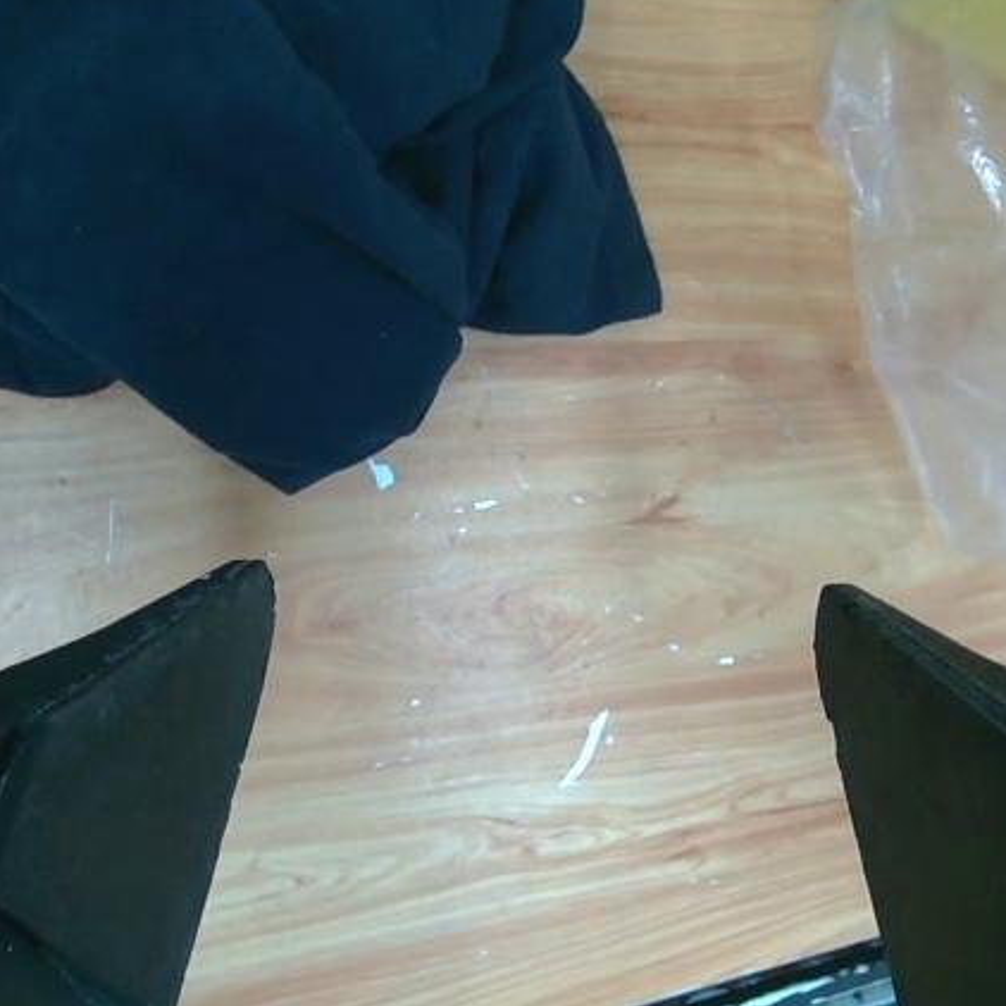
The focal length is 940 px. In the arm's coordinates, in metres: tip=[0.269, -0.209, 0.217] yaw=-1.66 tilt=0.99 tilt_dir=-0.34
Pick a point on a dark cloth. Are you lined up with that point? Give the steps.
Dark cloth: pixel (220, 158)
Where the gripper would land if it went straight down: (345, 564)
Error right in the image ≈ -0.051 m
Error up in the image ≈ 0.096 m
Image right, in the arm's axes = (cos(yaw), sin(yaw)) = (cos(-1.66), sin(-1.66)) = (-0.089, -0.996)
Image up, in the arm's axes = (-sin(yaw), cos(yaw)) = (0.996, -0.089)
Move = error right · image right + error up · image up = -0.051 · (-0.089, -0.996) + 0.096 · (0.996, -0.089) = (0.100, 0.042) m
Goal = tip + move = (0.269, -0.209) + (0.100, 0.042) = (0.369, -0.167) m
Distance to move = √(0.100² + 0.042²) = 0.108 m
Lined up (within 0.02 m)? 0.108 ≥ 0.02, so no
